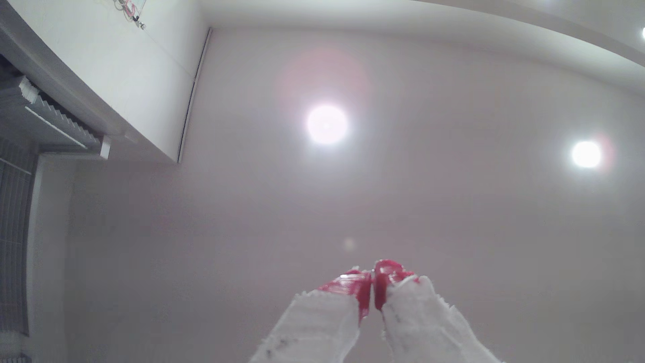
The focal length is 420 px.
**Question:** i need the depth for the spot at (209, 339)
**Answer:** About 0.987 m

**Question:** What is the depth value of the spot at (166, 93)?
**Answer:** About 0.953 m

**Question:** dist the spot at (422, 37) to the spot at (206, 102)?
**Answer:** About 0.683 m

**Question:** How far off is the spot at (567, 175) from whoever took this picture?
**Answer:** About 1.095 m

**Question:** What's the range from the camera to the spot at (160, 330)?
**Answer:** About 0.988 m

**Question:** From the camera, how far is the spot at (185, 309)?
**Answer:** About 1.004 m

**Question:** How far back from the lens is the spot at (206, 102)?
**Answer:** About 1.142 m

